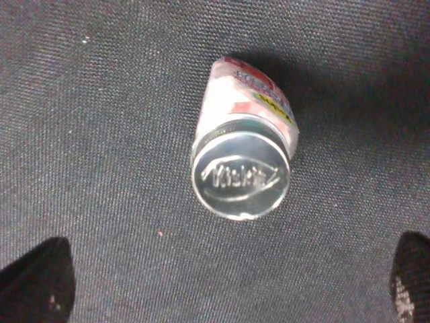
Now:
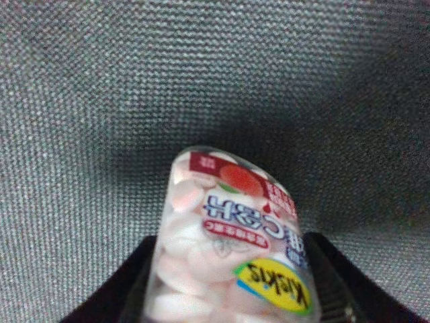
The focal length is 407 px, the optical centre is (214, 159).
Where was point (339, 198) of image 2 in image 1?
[330, 112]
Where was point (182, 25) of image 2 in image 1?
out of view
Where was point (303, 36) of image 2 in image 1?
out of view
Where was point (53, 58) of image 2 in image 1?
out of view
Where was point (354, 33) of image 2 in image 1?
out of view
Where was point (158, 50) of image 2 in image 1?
out of view
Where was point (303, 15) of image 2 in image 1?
out of view
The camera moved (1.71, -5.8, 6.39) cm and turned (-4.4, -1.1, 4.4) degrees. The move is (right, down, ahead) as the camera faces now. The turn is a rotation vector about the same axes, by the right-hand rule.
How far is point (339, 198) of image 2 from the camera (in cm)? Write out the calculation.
Match in image 1: (330, 112)
Lens distortion: small
With the camera's turn undone = (330, 112) rotated by (4.4, 1.1, -4.4) degrees = (335, 70)
Shift in y = 70 - 198 = -128 px
Pixels from centre = 70 - 159 = -89 px
Depth = (focal length * move down - pixels from centre * move ahead) / shift = (407 * (-5.8) - (-89) * 6.39) / (-128) = (-2360.6 - (-568.71)) / (-128) = -1791.89 / (-128) = 14.0 cm
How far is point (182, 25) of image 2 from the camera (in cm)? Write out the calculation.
Match in image 1: out of view, so can't triangulate
Depth: about 11.6 cm
